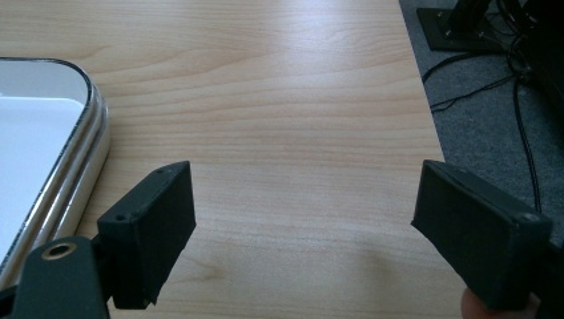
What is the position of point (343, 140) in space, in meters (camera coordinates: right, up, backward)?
(0.032, 0.010, -0.147)

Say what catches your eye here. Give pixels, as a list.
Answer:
- tray [53, 160]

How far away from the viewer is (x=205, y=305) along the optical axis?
107mm

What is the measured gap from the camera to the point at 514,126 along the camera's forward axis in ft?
3.327

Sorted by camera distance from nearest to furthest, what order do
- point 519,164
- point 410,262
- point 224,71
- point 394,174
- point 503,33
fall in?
point 410,262, point 394,174, point 224,71, point 519,164, point 503,33

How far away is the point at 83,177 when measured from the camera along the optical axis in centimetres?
11.6

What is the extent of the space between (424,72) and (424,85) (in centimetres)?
7.6

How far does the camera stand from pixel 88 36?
19.3cm

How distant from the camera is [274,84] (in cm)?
16.8

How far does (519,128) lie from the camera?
3.307 feet

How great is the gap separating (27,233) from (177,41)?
14.0 cm

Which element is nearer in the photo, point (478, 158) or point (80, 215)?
point (80, 215)

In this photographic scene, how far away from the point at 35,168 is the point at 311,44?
165mm

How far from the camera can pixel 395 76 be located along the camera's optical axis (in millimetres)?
172

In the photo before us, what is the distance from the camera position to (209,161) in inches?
5.54

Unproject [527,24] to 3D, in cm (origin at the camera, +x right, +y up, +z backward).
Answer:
(98.1, 53.8, -114.7)

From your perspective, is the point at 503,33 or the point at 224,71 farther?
the point at 503,33

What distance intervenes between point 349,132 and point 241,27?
110 millimetres
